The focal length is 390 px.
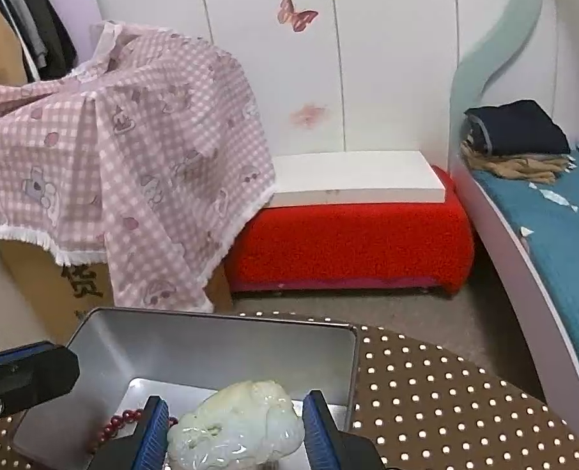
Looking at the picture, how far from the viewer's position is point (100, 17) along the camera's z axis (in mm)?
1063

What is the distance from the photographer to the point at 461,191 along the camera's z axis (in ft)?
4.055

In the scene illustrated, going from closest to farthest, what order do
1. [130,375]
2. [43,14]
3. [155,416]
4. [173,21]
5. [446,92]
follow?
1. [155,416]
2. [130,375]
3. [43,14]
4. [173,21]
5. [446,92]

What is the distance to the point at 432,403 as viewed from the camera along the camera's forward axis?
0.199 metres

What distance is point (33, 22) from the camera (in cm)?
88.3

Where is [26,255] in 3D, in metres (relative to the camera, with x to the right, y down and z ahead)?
(-0.596, 0.024, 0.763)

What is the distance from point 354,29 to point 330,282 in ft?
2.696

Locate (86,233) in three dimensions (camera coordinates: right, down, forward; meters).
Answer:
(-0.356, -0.014, 0.639)

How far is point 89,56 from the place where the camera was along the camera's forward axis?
1.107 meters

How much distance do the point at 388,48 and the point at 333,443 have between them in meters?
1.305

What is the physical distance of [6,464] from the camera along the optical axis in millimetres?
172

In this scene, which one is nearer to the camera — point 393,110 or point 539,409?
point 539,409

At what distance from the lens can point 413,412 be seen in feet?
0.641

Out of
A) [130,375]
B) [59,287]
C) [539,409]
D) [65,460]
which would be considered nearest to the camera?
[65,460]

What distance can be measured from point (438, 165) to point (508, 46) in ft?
1.727

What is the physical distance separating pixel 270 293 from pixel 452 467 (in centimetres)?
118.7

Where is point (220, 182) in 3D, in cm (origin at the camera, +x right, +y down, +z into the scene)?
(-17.2, -13.7, 99.3)

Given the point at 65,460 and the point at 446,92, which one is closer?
the point at 65,460

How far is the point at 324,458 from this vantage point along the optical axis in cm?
8.4

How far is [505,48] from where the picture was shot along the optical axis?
107.4cm

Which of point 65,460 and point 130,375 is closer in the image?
point 65,460

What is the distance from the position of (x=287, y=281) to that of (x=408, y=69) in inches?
32.13

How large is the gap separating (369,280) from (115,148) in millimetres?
868
